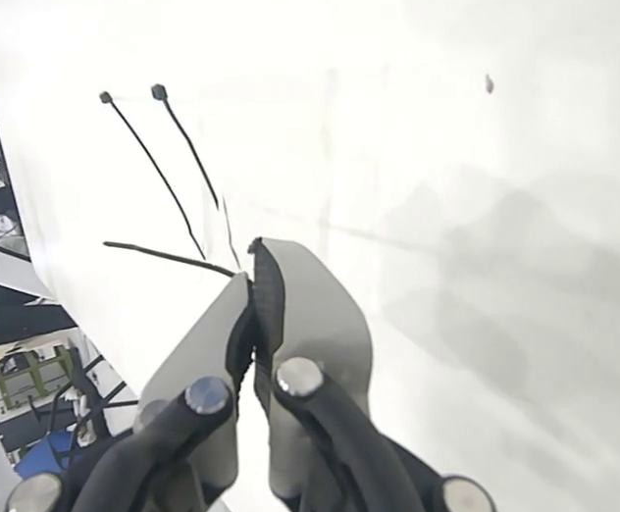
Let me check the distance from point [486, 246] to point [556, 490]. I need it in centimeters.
Approx. 7.2 centimeters.
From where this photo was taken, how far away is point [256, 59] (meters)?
Approx. 0.182 meters.
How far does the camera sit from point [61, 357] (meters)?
Approx. 3.966 meters.
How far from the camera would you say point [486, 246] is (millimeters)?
Approx. 131 millimeters.
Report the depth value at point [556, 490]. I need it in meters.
Approx. 0.130 meters.
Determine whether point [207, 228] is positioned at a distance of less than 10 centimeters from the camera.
No.
